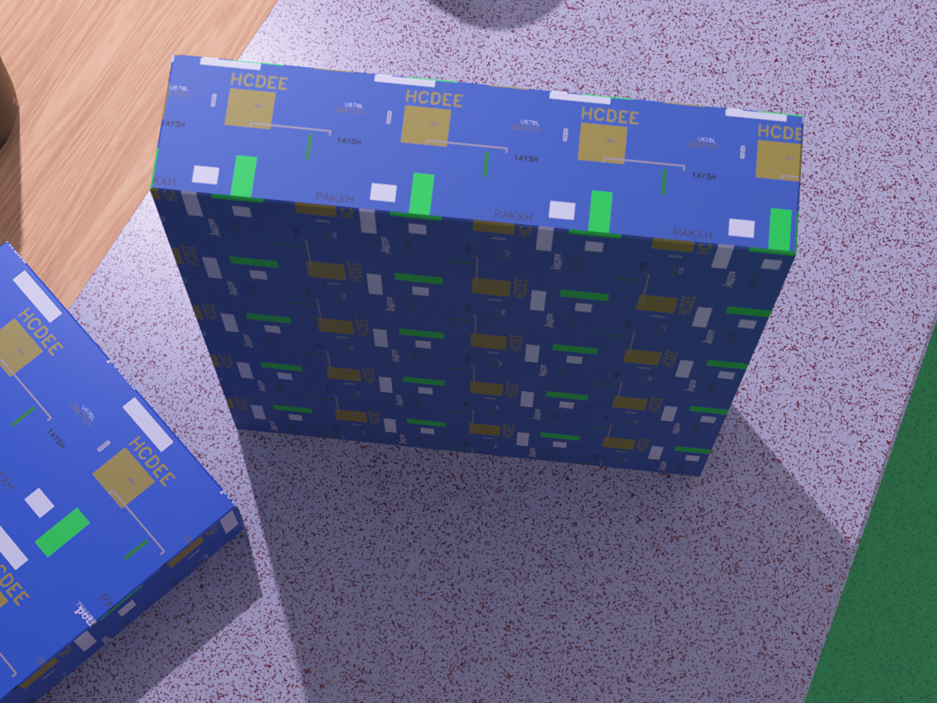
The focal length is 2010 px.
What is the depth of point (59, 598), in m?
0.884
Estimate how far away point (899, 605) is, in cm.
158.0
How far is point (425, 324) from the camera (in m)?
0.784
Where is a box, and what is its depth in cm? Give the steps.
Position in the image: (475, 258)
Edge pixels: (167, 238), (776, 298)
Apparent span = √((776 - 167)² + (298 - 238)²) = 612 px
Physical span ≈ 22.0 cm
Distance = focal length · physical span / apparent span = 2010 · 22.0 / 612 = 72.3 cm
